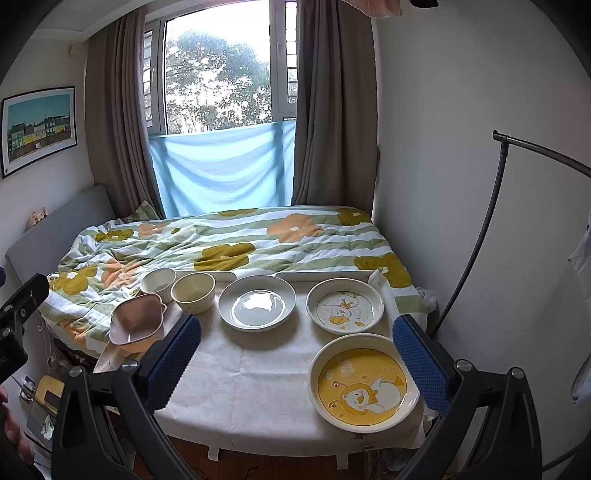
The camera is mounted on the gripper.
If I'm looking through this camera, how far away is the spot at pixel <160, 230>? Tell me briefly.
Along the camera's viewing axis, the spot at pixel <160, 230> is 124.2 centimetres out.
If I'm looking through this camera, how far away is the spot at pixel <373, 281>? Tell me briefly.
Along the camera's viewing axis, the spot at pixel <373, 281> is 53.8 centimetres out.
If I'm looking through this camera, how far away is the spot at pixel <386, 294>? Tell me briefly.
Along the camera's viewing axis, the spot at pixel <386, 294> is 48.8 centimetres out.
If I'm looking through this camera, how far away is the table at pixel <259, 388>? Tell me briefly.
Along the camera's viewing axis, the table at pixel <259, 388> is 34.2 centimetres out.
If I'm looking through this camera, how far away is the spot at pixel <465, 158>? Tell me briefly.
Along the camera's viewing axis, the spot at pixel <465, 158> is 58.0 centimetres out.
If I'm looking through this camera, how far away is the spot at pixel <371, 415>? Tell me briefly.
Along the camera's viewing axis, the spot at pixel <371, 415> is 28.4 centimetres out.
